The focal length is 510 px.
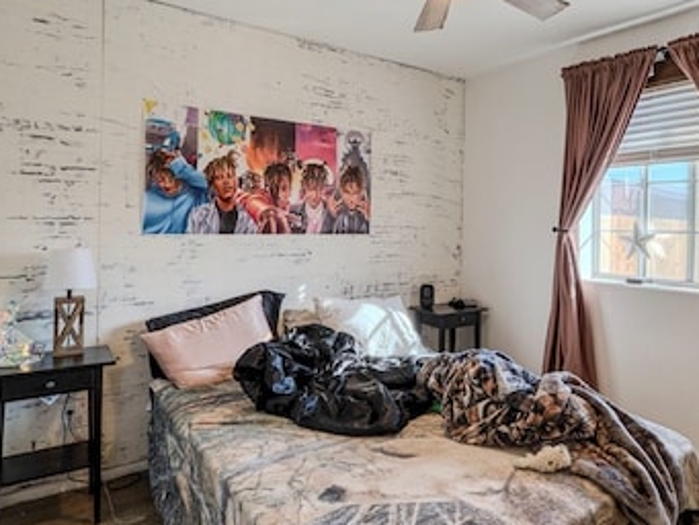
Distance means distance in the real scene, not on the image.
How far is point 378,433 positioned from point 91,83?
7.70 feet

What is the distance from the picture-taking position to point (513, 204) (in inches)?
145

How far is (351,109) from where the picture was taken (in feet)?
11.8

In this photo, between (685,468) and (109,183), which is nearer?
(685,468)

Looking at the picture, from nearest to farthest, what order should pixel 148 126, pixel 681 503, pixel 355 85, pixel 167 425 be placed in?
pixel 681 503 < pixel 167 425 < pixel 148 126 < pixel 355 85

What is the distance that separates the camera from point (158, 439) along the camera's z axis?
8.74 ft

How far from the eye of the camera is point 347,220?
3.67 meters

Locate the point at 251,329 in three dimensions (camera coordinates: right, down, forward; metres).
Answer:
(-0.53, 0.36, 3.05)

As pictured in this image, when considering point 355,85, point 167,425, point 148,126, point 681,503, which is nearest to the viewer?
point 681,503

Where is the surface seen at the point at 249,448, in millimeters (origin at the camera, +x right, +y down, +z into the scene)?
(-352, 687, 2046)

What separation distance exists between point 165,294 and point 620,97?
297 centimetres

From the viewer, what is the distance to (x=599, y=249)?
10.6 ft

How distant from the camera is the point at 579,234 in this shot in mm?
3267

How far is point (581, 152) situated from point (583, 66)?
0.57m

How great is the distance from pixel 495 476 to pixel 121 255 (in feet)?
7.51

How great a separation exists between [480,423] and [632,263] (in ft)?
5.74

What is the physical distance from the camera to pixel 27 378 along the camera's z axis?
8.23 feet

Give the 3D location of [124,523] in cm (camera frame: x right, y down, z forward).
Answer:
(-102, 121, 266)

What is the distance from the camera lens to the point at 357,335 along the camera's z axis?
3.06m

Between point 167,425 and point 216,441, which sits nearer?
point 216,441

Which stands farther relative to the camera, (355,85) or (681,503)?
(355,85)

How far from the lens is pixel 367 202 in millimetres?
3741

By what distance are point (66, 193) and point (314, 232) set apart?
143 centimetres
